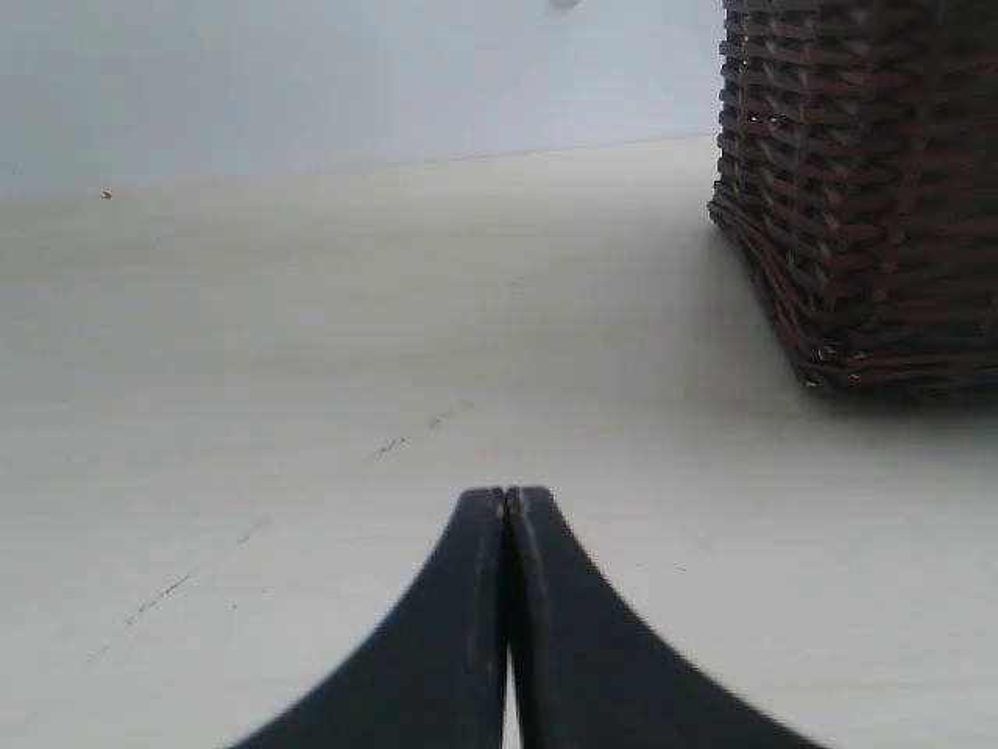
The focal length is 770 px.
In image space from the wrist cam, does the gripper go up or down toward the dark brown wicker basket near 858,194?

up

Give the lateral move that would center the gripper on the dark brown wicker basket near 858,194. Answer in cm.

16.2 to the right

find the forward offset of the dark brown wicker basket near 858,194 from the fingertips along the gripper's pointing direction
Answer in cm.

25.1

